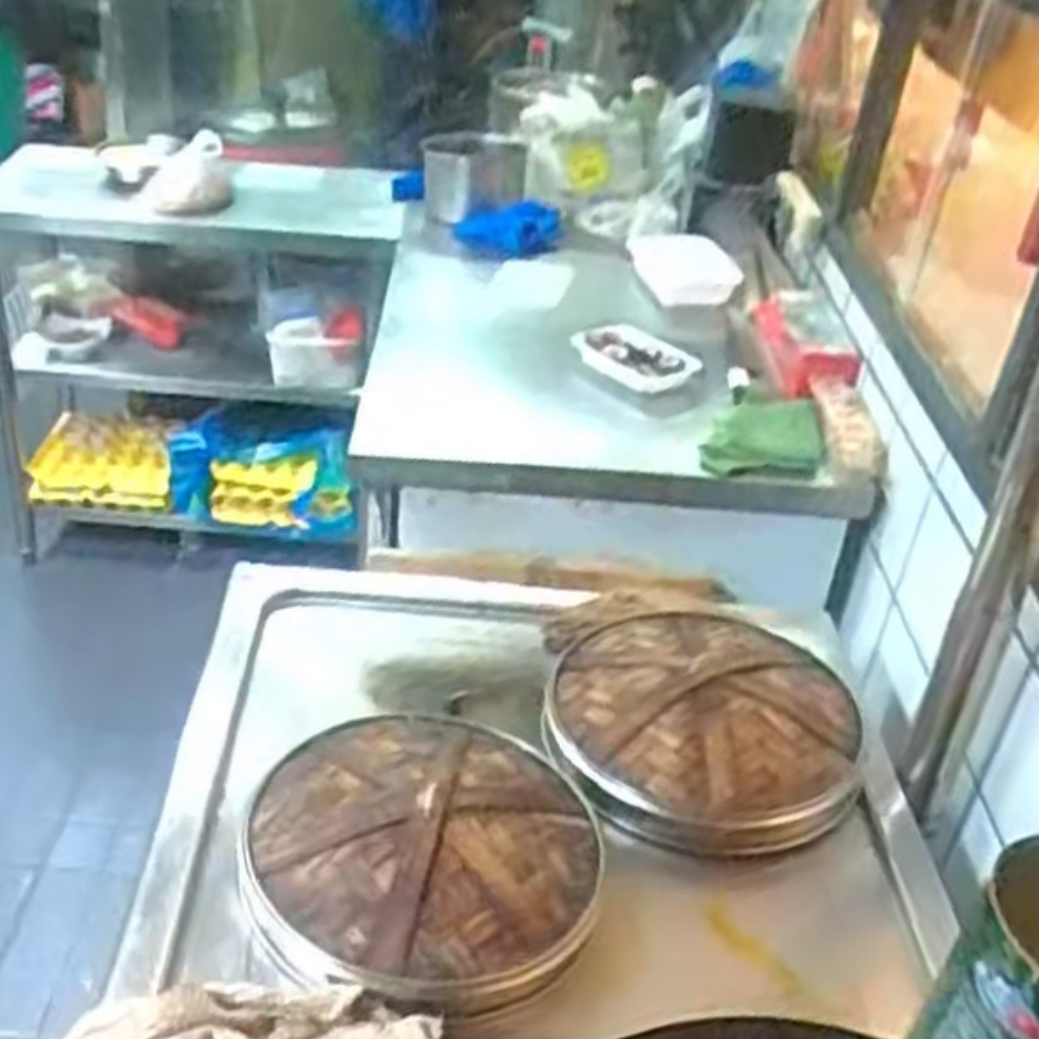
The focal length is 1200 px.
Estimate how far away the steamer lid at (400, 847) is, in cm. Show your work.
Edge pixels: (237, 865), (605, 865)
Real size ≈ 28.7 cm
Size in pixels = 605 − 237 = 368 px
Distance from the camera = focal length × real size ÷ size in pixels = 1200 × 28.7 ÷ 368 = 93.6 cm
